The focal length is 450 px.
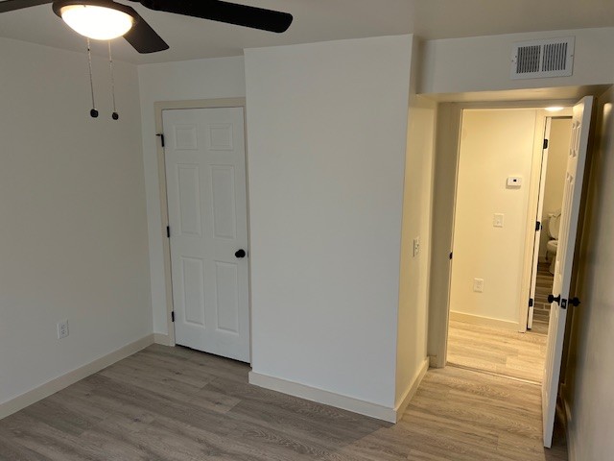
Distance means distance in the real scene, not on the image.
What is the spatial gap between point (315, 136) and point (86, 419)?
2.32 metres

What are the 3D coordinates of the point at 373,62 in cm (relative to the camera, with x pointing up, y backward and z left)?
(95, -255, -38)

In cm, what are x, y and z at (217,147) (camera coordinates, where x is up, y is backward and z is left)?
(63, -342, 68)

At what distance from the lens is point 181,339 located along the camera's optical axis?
3.89 meters

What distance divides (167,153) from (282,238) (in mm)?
1331

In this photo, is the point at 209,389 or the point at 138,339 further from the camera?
the point at 138,339

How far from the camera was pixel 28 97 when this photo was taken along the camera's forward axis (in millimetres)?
2850

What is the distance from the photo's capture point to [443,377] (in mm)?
3422

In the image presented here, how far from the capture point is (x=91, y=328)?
3.43 meters

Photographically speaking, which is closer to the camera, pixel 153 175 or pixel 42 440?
pixel 42 440

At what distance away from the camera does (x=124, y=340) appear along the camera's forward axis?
12.2ft

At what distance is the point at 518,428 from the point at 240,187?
2461 mm

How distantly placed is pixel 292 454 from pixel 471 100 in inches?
101

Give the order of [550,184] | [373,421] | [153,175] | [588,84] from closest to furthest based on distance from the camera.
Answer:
[588,84] < [373,421] < [153,175] < [550,184]

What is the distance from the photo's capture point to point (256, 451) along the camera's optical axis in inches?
102

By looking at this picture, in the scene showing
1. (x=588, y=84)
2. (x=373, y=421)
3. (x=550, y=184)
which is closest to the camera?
(x=588, y=84)

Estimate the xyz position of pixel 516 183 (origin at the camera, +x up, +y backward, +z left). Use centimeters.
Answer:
(42, -406, -190)

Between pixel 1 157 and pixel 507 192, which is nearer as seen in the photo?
pixel 1 157

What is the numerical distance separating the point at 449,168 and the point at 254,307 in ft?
5.70

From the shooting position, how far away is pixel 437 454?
2.56 meters

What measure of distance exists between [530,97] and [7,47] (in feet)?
10.7

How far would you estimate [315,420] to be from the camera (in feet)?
9.45

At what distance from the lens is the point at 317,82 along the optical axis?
273cm
